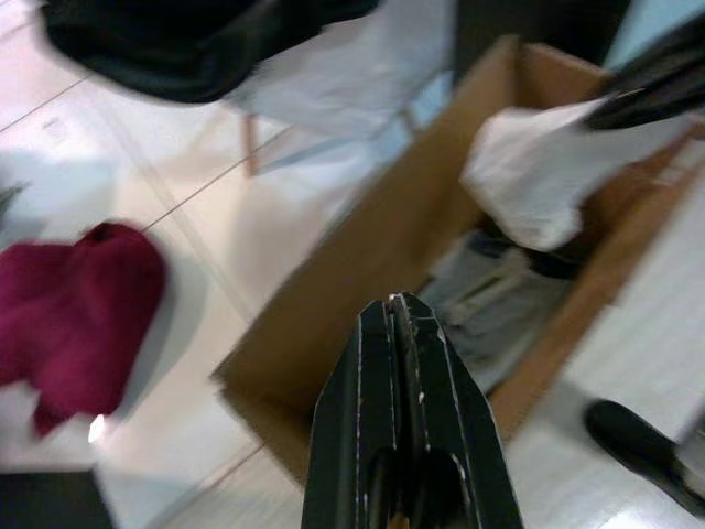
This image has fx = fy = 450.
the point at (105, 258) camera distance: 0.750 meters.
distance from camera to the point at (147, 362): 0.778 meters.
the point at (125, 431) camera range: 0.722 meters.
farther from camera (the point at (88, 123) vs the point at (74, 441)): The point at (88, 123).
farther from viewpoint the point at (110, 57) vs the point at (300, 300): The point at (110, 57).
